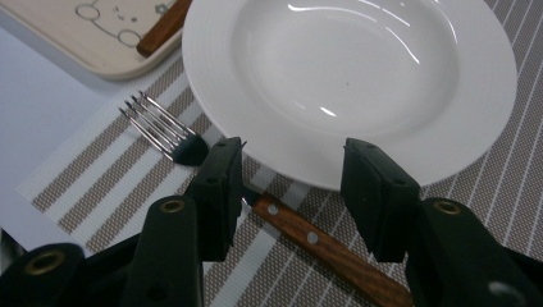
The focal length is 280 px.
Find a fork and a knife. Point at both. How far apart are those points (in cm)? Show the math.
Fork: at (182, 145), depth ≈ 18.2 cm
Knife: at (382, 291), depth ≈ 14.3 cm
Difference across the image ≈ 13.8 cm
Depth difference = 18.2 − 14.3 = 3.9 cm
Distance = √(difference across the image² + depth difference²) = √(13.8² + 3.9²) = 14.3 cm
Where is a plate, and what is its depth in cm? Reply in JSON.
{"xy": [387, 73], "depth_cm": 20.1}
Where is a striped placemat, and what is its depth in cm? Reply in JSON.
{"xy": [92, 188], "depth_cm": 17.1}
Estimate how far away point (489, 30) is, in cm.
18.4
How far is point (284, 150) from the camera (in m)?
0.151
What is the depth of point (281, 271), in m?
0.157
